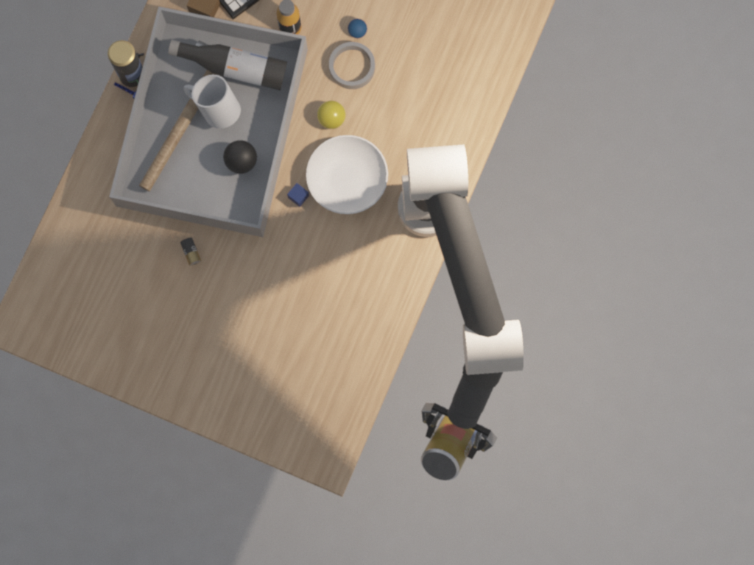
Going straight from the spot at <473, 368> to the mug located at <215, 101> covers 3ft.
In camera coordinates, the mug located at <215, 101> has a depth of 10ft.
From the lens, the spot at <225, 125> is about 10ft away.
The estimated distance from the ball located at <357, 28> to the spot at <427, 168> is 2ft.
Along the camera's viewing axis, the spot at <133, 7> is 13ft out.
As the crow flies, the spot at <133, 7> to the bottle located at <233, 63> is 4ft.
Between the spot at <427, 168> and the ball located at <357, 28>, the more distant from the lens is the ball located at <357, 28>.
